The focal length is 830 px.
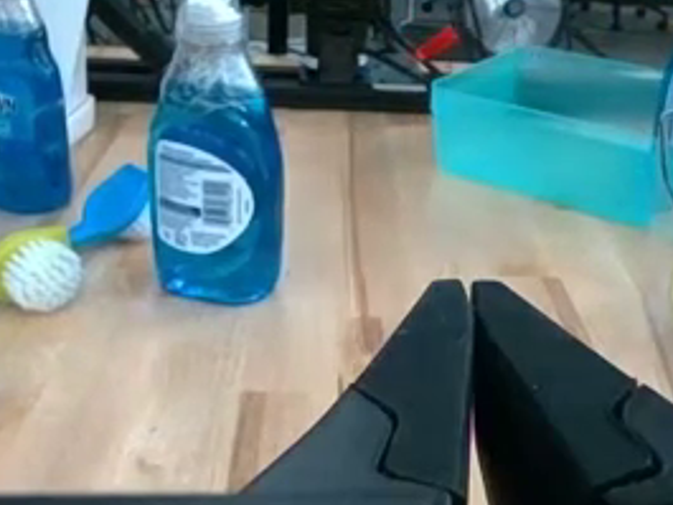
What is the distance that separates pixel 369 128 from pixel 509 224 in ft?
0.674

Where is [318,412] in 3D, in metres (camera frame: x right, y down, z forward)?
(-0.007, 0.069, 0.368)

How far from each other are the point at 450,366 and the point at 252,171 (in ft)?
1.099

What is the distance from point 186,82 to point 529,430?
1.117 feet

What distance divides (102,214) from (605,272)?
0.298 m

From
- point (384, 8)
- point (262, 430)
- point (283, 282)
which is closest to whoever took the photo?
point (262, 430)

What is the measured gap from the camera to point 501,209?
56.7 cm

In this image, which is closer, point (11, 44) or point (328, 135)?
point (11, 44)

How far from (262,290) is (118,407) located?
106 mm

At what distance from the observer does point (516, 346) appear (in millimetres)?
85

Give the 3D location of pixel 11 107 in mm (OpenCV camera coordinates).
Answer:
(-195, -88, 511)

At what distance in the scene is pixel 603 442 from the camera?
0.066m

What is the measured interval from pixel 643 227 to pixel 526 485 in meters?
0.500

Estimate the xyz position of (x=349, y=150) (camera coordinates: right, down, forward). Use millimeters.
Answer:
(11, -81, 654)

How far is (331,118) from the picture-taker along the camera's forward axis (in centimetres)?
73.0

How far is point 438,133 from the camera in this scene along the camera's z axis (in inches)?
24.14

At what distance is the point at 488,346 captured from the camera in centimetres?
8.9

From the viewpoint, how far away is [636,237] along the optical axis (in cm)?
53.1

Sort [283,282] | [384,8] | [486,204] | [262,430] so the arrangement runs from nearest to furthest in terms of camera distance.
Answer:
[262,430], [283,282], [486,204], [384,8]

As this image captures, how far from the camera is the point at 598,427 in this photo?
68mm

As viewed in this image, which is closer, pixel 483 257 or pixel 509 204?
pixel 483 257

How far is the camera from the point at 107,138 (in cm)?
66.4
